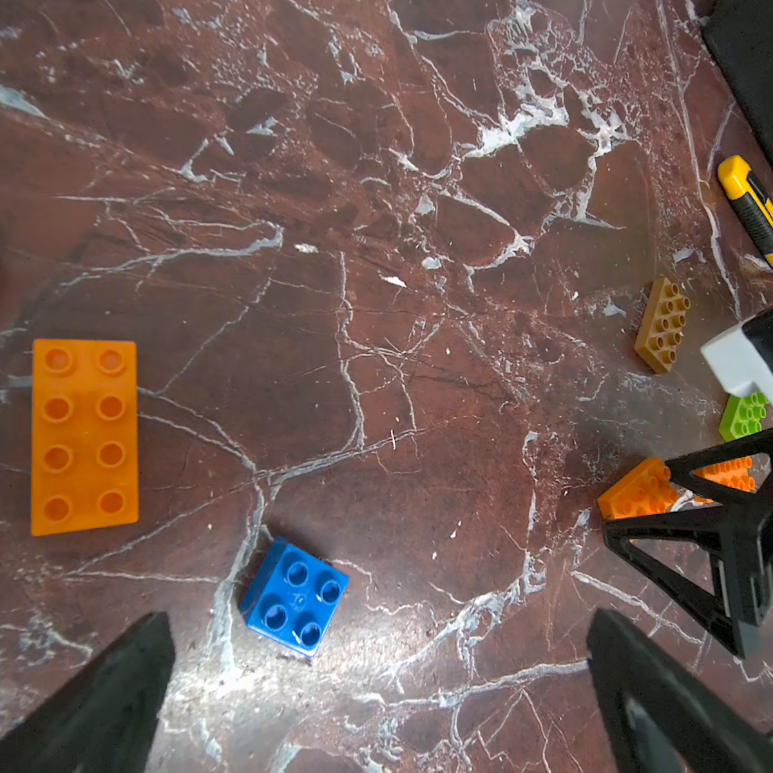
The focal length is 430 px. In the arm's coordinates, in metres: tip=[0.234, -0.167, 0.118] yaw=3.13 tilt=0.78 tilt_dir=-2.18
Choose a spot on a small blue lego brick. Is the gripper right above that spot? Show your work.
Small blue lego brick: at (292, 600)
Where the gripper would land: (264, 549)
Offset right in the image ≈ 0.008 m
Offset up in the image ≈ -0.017 m
Image right, in the arm's axes = (cos(yaw), sin(yaw)) = (cos(3.13), sin(3.13)) = (-1.000, 0.012)
Image up, in the arm's axes = (-sin(yaw), cos(yaw)) = (-0.012, -1.000)
Move = offset right × image right + offset up × image up = 0.008 × (-1.000, 0.012) + (-0.017) × (-0.012, -1.000) = (-0.008, 0.017) m
Target = tip + move = (0.234, -0.167) + (-0.008, 0.017) = (0.226, -0.150) m
Length of the move = √((-0.008)² + 0.017²) = 0.019 m
Lined up (within 0.02 m)? 0.019 < 0.02, so yes
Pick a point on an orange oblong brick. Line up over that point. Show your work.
Orange oblong brick: at (644, 495)
Where the gripper would land: (264, 549)
Offset right in the image ≈ 0.250 m
Offset up in the image ≈ 0.011 m
Image right, in the arm's axes = (cos(yaw), sin(yaw)) = (cos(3.13), sin(3.13)) = (-1.000, 0.012)
Image up, in the arm's axes = (-sin(yaw), cos(yaw)) = (-0.012, -1.000)
Move = offset right × image right + offset up × image up = 0.250 × (-1.000, 0.012) + 0.011 × (-0.012, -1.000) = (-0.250, -0.008) m
Target = tip + move = (0.234, -0.167) + (-0.250, -0.008) = (-0.016, -0.175) m
Length of the move = √((-0.250)² + (-0.008)²) = 0.250 m
Lined up before moving (within 0.02 m)? 0.250 ≥ 0.02, so no
